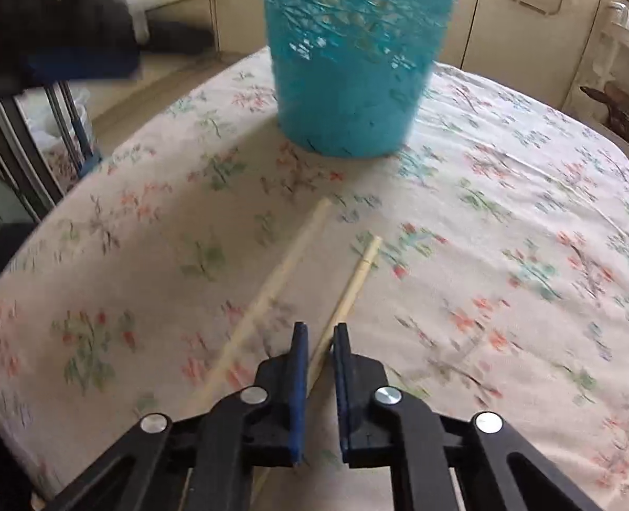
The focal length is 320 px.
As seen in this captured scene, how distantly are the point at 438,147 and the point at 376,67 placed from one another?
95 mm

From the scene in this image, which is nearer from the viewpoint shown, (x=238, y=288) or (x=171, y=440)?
(x=171, y=440)

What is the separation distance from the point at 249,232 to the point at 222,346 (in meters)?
0.063

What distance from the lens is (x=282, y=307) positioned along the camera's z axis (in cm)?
13.8

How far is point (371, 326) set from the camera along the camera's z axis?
0.440ft

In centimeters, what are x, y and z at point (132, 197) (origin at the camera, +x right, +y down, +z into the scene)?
(-11.4, -3.6, 17.7)

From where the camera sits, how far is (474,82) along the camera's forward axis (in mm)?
306

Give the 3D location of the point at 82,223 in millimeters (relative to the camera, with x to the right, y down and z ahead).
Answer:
(-144, -20, 162)

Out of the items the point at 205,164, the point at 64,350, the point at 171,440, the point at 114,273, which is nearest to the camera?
the point at 171,440

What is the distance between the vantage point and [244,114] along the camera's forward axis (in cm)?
23.5

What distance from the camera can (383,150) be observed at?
20.5 cm

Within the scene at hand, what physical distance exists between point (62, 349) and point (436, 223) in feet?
0.683

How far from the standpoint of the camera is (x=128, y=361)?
0.384 ft

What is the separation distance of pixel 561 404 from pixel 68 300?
0.248 meters

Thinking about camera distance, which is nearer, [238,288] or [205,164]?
[238,288]

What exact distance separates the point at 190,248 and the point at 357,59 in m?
0.131

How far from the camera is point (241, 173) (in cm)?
19.2

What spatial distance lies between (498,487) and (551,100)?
1.143 meters

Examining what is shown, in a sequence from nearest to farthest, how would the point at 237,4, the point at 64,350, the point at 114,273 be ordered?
the point at 64,350 < the point at 114,273 < the point at 237,4

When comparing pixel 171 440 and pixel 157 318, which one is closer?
pixel 171 440

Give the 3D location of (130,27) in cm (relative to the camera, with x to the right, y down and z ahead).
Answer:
(-5.1, -6.2, 6.1)

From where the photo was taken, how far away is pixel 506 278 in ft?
0.493

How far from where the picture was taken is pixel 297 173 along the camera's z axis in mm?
194
